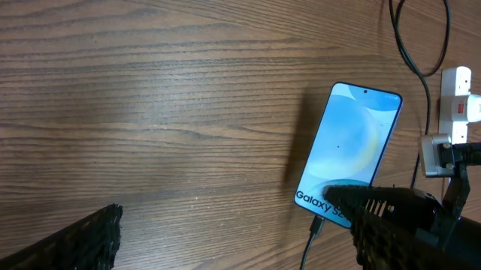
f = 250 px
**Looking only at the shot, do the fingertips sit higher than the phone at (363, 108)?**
No

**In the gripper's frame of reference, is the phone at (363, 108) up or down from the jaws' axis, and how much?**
Down: 0.020 m

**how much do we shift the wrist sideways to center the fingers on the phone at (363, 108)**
Right: 0.138 m

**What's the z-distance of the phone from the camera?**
0.273 m

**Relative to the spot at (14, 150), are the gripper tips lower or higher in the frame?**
Lower

